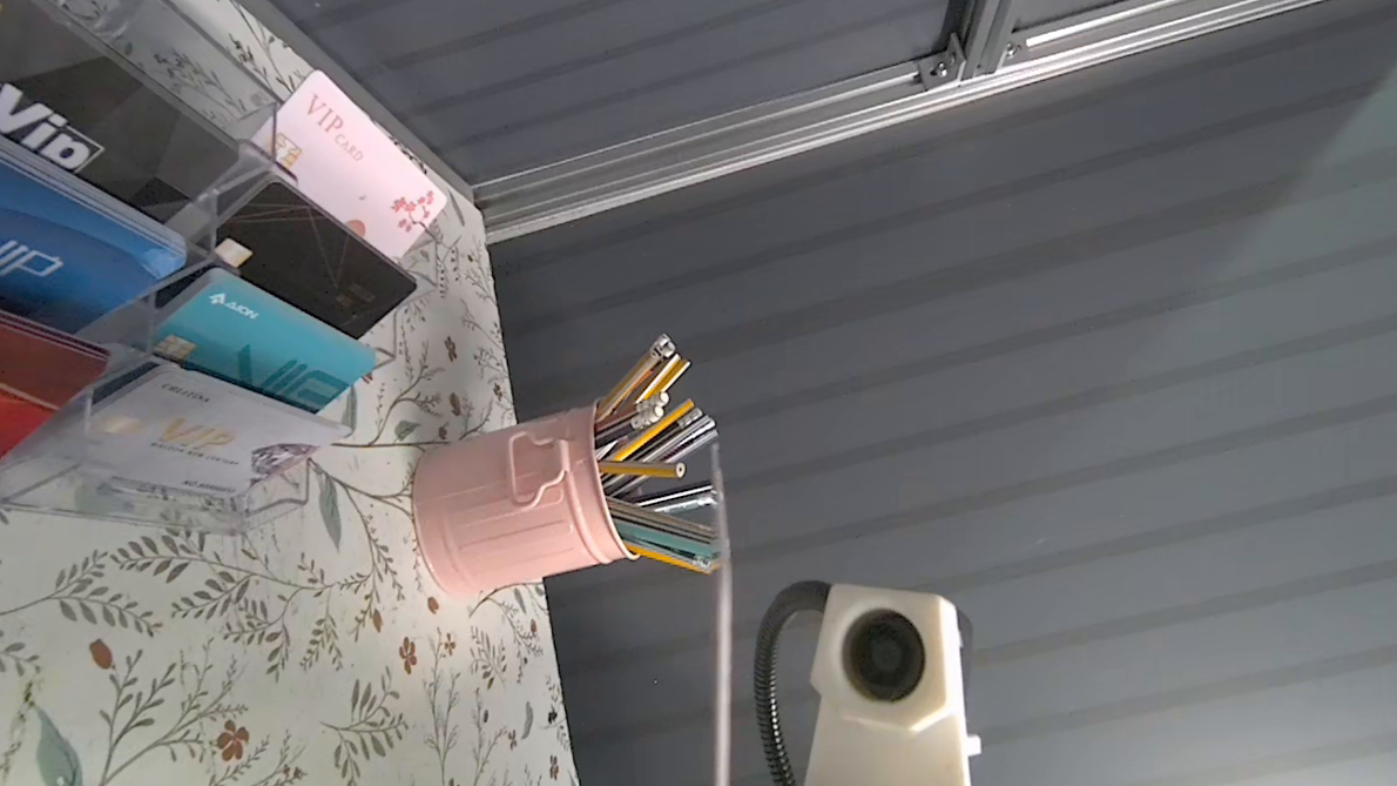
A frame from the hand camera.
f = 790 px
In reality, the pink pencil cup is 11.3 centimetres wide.
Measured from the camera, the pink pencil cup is 45.4 centimetres away.
